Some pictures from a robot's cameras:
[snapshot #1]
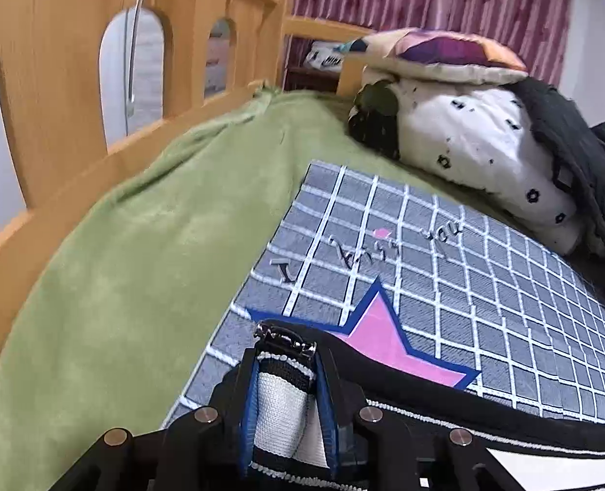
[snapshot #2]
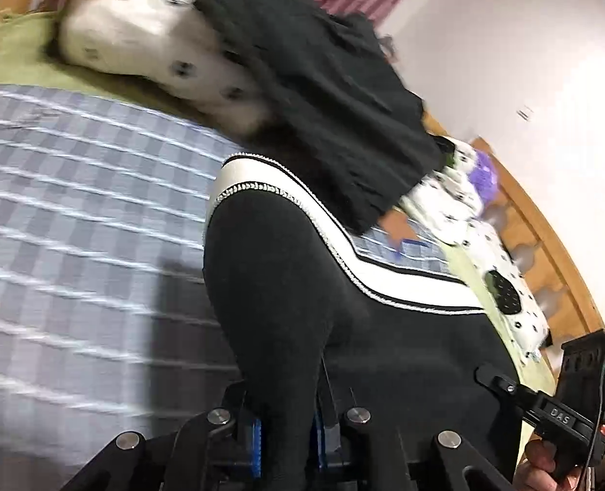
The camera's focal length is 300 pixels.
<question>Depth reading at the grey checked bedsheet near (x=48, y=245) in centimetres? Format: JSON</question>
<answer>{"estimate_cm": 17.5}</answer>
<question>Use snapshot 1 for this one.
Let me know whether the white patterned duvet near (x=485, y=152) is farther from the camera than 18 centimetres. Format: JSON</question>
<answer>{"estimate": true}</answer>
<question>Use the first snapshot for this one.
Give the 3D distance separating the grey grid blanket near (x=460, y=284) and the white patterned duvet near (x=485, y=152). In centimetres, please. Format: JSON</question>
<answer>{"estimate_cm": 25.2}</answer>
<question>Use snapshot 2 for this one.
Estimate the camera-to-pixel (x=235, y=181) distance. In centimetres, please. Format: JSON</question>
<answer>{"estimate_cm": 16.1}</answer>
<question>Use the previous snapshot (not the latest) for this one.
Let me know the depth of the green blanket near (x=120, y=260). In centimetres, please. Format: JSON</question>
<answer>{"estimate_cm": 22.3}</answer>
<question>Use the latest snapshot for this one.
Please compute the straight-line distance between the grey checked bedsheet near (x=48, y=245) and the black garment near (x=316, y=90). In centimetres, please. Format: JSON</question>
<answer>{"estimate_cm": 36.5}</answer>
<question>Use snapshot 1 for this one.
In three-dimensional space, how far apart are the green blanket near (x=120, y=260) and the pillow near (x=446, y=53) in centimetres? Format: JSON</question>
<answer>{"estimate_cm": 54.5}</answer>
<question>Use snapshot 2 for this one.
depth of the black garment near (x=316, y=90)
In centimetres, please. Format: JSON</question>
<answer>{"estimate_cm": 37.6}</answer>
